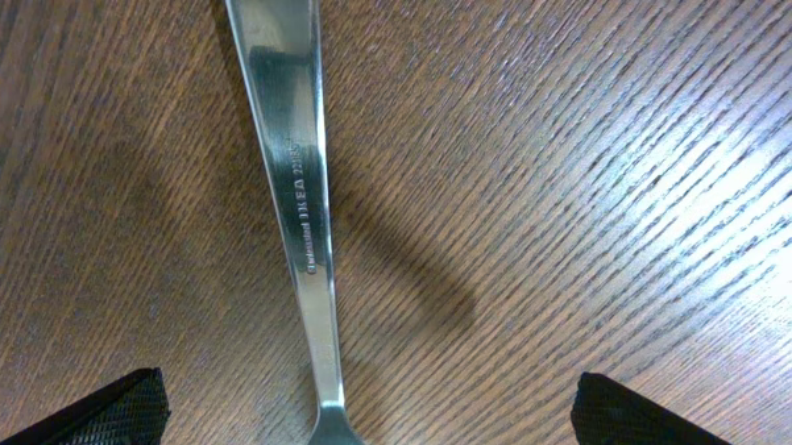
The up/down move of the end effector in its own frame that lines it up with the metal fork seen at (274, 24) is 74 mm up.
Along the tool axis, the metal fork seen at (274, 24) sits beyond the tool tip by 1 inch.
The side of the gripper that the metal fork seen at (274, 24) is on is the left.
